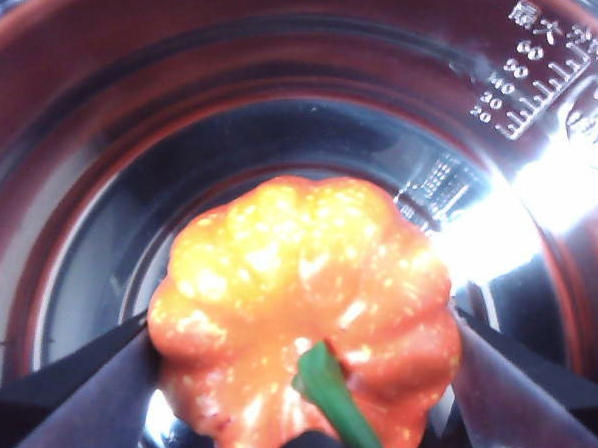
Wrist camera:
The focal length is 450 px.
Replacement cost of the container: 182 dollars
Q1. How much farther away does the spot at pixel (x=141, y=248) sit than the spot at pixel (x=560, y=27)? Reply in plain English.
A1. Just about 5.8cm.

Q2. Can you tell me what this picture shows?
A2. A shiny orange pumpkin with a green stem sits in a dark, round, glossy container with a measuring scale on its inner wall, with gripper fingers reaching in on both sides.

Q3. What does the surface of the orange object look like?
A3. It is shiny and ribbed, with small pale yellow speckles scattered over it.

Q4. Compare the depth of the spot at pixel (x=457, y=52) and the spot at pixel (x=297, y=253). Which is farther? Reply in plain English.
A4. I think the spot at pixel (x=457, y=52).

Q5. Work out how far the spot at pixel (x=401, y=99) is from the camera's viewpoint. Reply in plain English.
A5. Roughly 16.3cm from the viewpoint.

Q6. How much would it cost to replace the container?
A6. Replacing the container would cost 182 dollars.

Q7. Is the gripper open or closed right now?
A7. It looks partly open, with its fingers apart on either side of the orange object.

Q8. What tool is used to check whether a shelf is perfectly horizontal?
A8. A spirit level

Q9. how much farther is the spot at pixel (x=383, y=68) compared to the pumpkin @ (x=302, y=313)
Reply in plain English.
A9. Around 4.8cm, I think.

